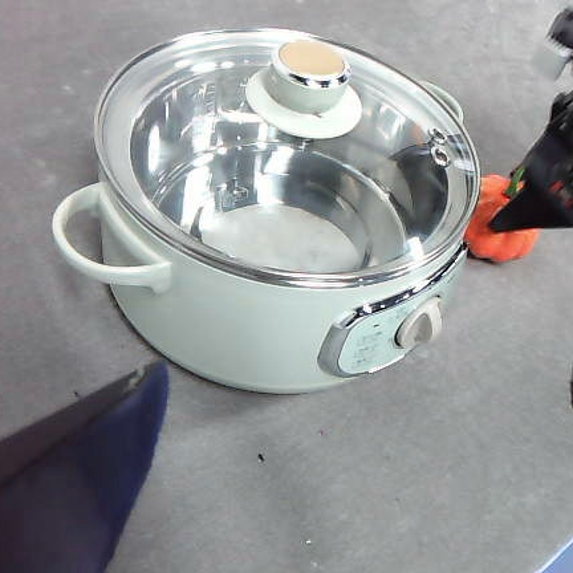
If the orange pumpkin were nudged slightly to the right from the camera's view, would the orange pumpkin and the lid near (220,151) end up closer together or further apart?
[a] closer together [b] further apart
[b] further apart
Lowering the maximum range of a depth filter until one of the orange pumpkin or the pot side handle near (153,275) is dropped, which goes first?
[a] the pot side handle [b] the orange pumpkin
[b] the orange pumpkin
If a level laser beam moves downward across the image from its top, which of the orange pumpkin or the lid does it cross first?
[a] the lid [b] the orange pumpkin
[a] the lid
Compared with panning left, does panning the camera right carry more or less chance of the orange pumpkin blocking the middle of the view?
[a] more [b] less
[a] more
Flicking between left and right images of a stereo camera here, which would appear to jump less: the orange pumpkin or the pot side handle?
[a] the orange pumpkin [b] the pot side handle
[a] the orange pumpkin
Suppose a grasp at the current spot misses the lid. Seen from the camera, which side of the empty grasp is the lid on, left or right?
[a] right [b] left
[b] left
